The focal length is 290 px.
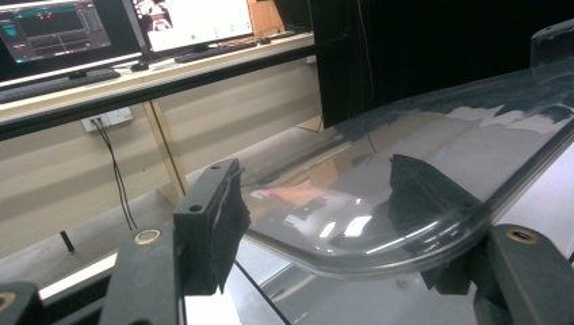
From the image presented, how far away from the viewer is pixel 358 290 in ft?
0.763

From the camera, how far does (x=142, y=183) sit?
1319 mm

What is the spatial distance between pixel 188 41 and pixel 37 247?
1331 millimetres

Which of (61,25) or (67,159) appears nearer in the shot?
(67,159)

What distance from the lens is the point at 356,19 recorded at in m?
1.249

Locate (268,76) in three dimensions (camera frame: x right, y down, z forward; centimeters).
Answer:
(-10.1, -46.3, 157.4)

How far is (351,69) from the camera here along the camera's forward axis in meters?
1.370

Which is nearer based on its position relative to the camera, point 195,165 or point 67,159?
point 67,159

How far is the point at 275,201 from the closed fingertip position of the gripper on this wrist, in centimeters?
5.1

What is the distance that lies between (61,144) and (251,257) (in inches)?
45.54

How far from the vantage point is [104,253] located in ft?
4.594

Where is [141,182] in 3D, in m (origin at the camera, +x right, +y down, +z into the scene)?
(-0.654, 0.085, 1.311)

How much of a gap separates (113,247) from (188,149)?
1.990 ft

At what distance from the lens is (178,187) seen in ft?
4.739

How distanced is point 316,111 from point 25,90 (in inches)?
56.56

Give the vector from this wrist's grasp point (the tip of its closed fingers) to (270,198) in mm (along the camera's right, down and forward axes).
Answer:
(-19, 12, 50)

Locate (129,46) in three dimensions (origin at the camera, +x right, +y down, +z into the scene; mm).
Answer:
(-773, -569, 1427)

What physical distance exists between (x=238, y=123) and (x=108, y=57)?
27.06 inches

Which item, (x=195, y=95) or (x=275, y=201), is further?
(x=195, y=95)

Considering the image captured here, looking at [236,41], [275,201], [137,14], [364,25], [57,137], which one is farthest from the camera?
[236,41]

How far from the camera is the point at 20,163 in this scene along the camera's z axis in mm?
1039

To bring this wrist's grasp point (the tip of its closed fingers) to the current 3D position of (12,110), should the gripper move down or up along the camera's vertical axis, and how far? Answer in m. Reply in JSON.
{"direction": "up", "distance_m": 0.182}

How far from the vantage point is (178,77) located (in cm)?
95.8

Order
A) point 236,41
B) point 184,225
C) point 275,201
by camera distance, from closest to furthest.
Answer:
1. point 184,225
2. point 275,201
3. point 236,41

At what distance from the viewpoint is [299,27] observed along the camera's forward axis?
1.822 metres

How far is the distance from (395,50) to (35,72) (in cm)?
158.1

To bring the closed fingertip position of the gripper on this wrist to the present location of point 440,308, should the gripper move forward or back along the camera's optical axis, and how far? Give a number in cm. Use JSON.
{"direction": "forward", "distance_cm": 9.6}
